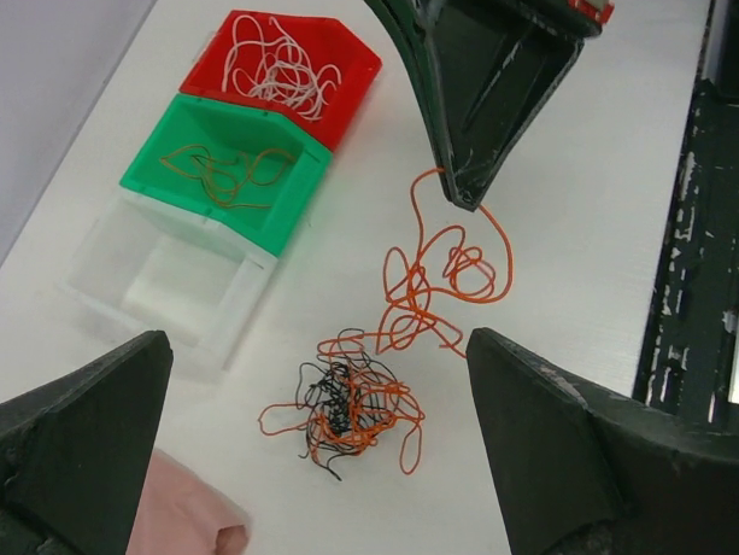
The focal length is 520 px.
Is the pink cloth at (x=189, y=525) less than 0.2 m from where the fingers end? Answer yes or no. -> no
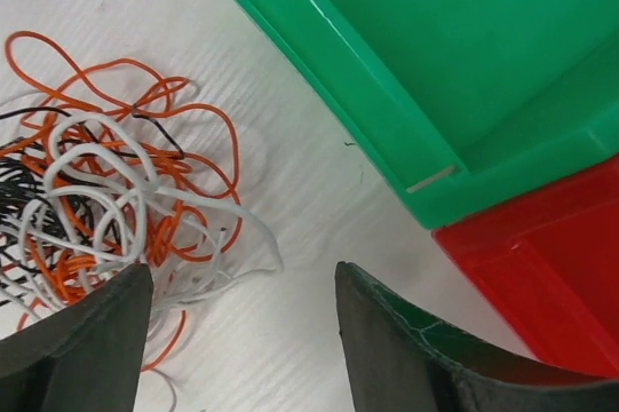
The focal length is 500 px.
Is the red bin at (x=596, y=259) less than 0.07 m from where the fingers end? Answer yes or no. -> no
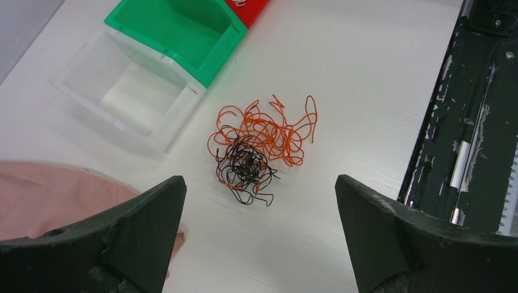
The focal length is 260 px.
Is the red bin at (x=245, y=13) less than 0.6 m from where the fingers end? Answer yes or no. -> yes
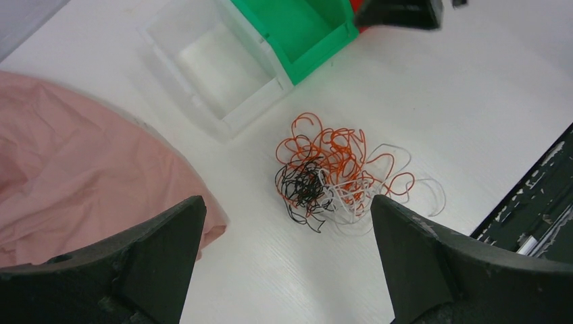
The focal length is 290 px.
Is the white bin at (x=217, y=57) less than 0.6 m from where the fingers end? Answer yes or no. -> yes
